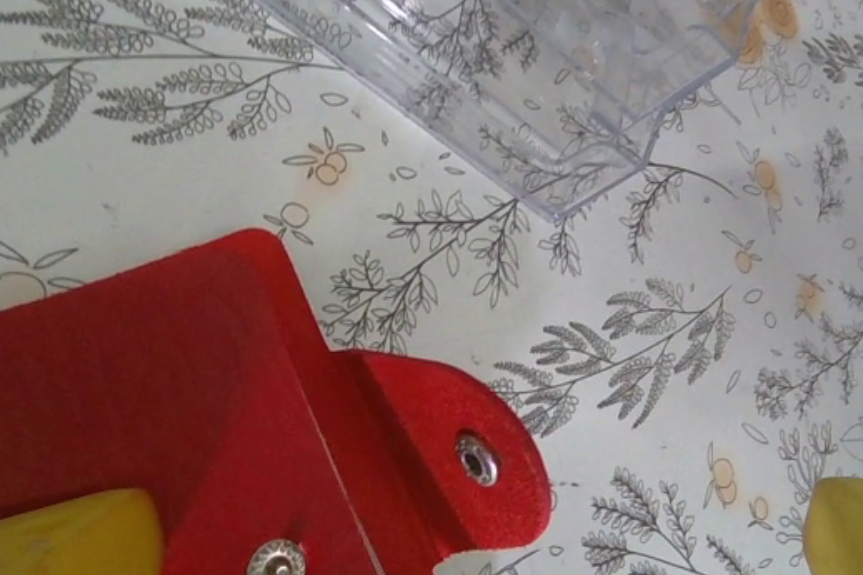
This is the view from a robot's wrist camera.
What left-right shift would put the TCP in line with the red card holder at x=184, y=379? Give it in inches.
left: 1.9
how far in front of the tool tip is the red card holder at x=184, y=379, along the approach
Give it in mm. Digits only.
18
